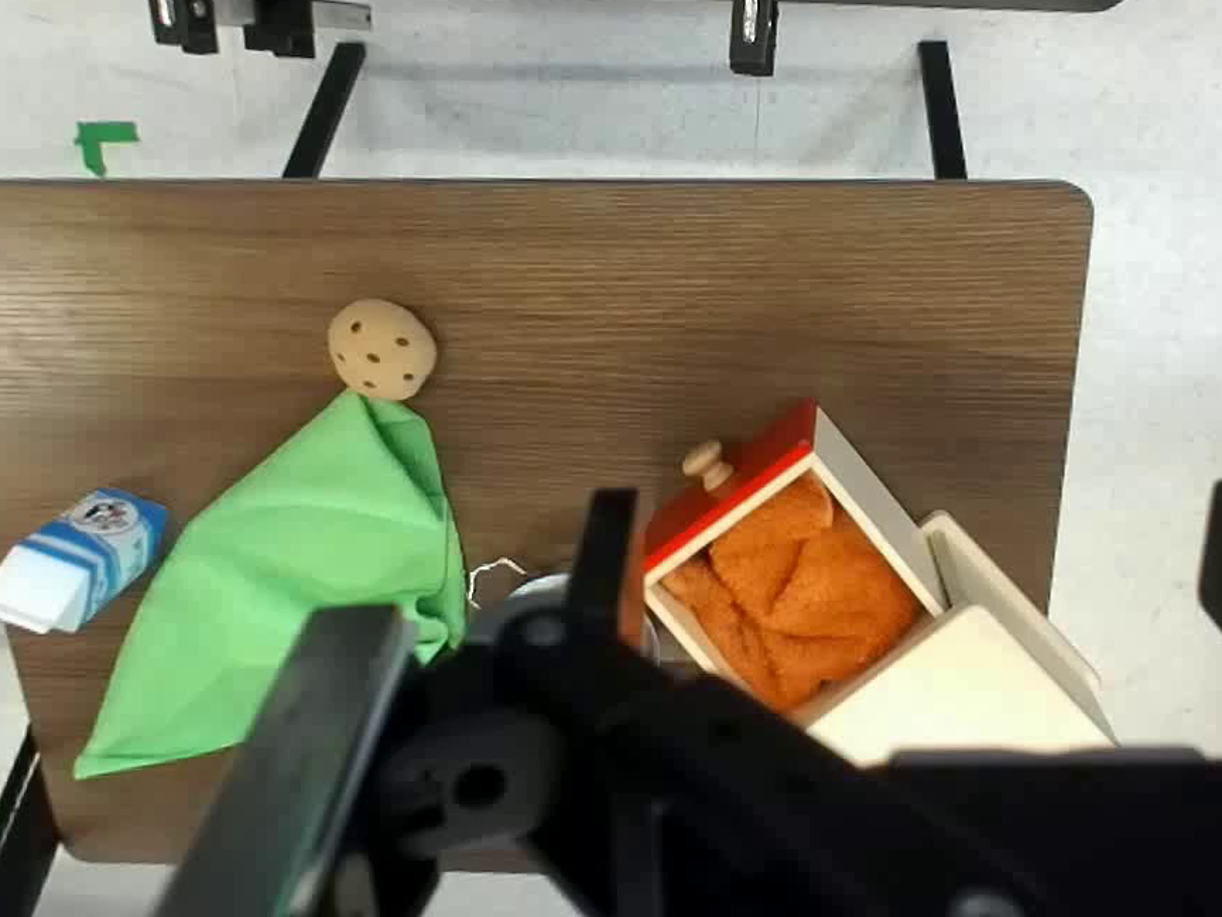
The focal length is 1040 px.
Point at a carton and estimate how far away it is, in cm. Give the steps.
Location: (88, 557)
Edges: (6, 623), (148, 500)
Span in the image = sqrt((148 - 6)^2 + (623 - 500)^2) = 188 px
Actual span: about 9.4 cm
Distance = focal length * actual span / span in the image = 1040 * 9.4 / 188 = 52.0 cm
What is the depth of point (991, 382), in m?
0.547
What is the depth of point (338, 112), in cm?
106.1
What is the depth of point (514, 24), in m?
1.129
